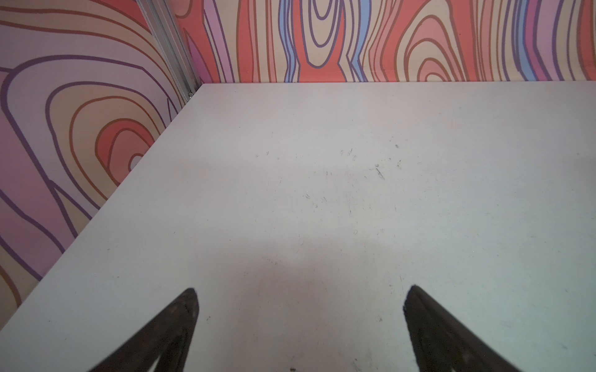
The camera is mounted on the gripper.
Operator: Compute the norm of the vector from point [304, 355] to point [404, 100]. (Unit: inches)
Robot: Approx. 13.2 in.
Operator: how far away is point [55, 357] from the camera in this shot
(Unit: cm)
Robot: Approx. 14.9 cm.
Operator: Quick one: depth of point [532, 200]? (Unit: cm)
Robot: Approx. 20.1 cm.
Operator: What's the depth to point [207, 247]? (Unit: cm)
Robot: Approx. 19.3 cm.
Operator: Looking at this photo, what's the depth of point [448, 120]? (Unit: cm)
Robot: Approx. 28.7 cm.
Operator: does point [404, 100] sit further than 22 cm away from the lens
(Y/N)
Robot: Y.
